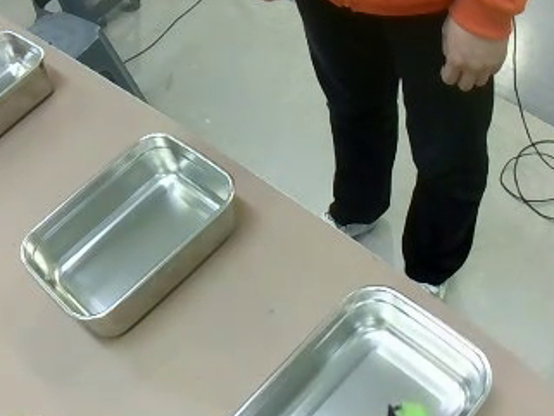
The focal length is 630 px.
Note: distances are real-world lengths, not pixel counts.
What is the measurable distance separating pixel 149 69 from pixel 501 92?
1.179m

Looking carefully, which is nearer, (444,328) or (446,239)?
(444,328)

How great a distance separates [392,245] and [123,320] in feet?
3.778

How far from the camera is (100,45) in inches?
61.88

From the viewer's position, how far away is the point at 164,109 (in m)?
1.995

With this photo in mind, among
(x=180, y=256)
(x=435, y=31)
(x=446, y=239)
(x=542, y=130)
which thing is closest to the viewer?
(x=180, y=256)

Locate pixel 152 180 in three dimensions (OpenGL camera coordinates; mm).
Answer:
(-122, 28, -607)

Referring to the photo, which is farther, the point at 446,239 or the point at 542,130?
the point at 542,130

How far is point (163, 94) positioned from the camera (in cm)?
204.0

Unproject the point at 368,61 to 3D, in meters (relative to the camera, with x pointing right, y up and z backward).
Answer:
(0.170, 0.266, -1.106)

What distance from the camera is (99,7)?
7.394 ft

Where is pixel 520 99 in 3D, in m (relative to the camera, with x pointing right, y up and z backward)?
(0.736, 0.330, -1.764)

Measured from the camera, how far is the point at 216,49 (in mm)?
2137

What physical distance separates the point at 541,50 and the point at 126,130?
1.644m

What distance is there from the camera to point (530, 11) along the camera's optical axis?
6.564 feet

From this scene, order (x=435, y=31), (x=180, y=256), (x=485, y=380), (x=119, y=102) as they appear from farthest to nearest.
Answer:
1. (x=435, y=31)
2. (x=119, y=102)
3. (x=180, y=256)
4. (x=485, y=380)

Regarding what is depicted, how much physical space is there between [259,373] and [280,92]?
5.108 feet

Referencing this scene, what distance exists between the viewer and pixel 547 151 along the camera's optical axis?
5.384 ft

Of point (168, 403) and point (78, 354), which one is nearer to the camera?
point (168, 403)

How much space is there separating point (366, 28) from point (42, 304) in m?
0.724

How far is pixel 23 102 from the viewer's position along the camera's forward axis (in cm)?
70.2

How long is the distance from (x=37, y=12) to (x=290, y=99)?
1121 millimetres

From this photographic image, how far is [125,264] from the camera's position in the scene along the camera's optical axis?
0.569 m
